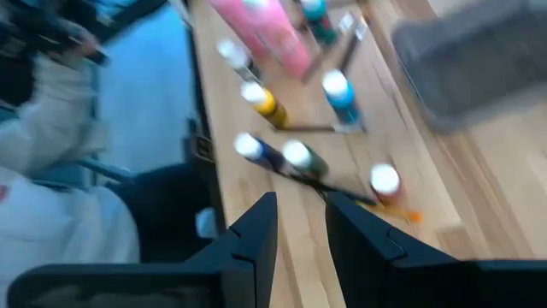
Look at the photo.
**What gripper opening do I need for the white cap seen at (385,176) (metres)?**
0.028 metres

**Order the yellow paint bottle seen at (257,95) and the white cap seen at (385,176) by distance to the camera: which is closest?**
the white cap

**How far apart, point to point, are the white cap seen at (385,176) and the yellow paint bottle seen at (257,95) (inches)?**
7.6 inches

